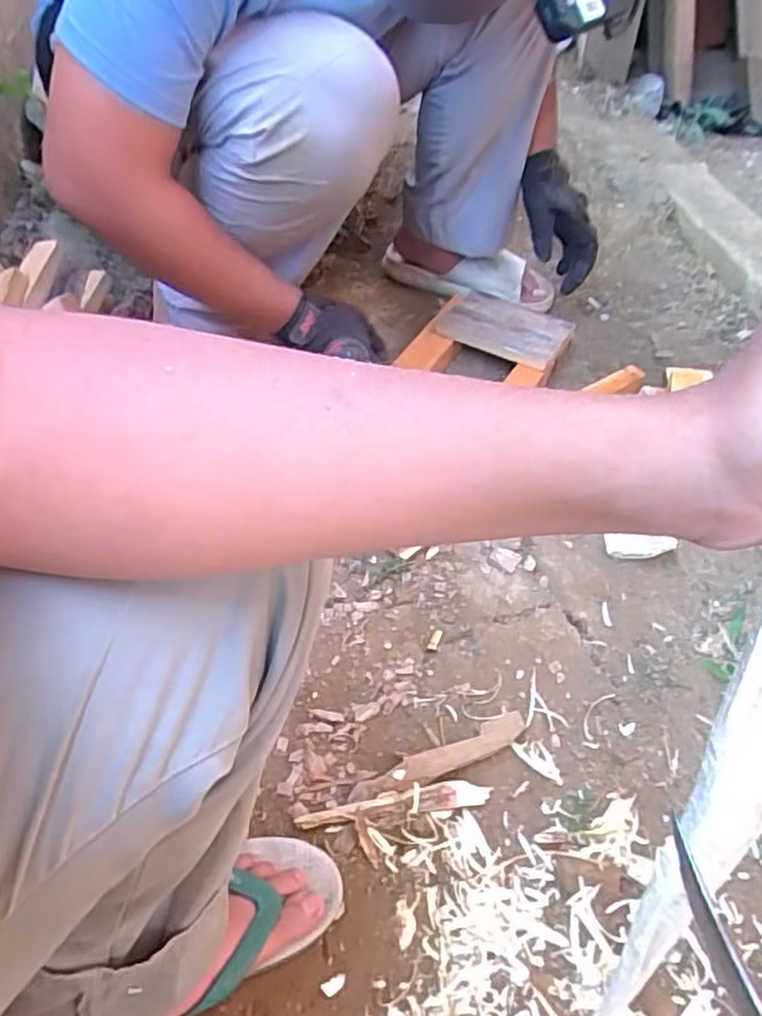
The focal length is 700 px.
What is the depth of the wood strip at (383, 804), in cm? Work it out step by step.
Edge pixels: (293, 819), (491, 790)
Physical size ≈ 18.7 cm
Size in pixels = √((491 − 293)² + (819 − 790)²) = 200 px
Depth = focal length × physical size / size in pixels = 700 × 18.7 / 200 = 65.5 cm
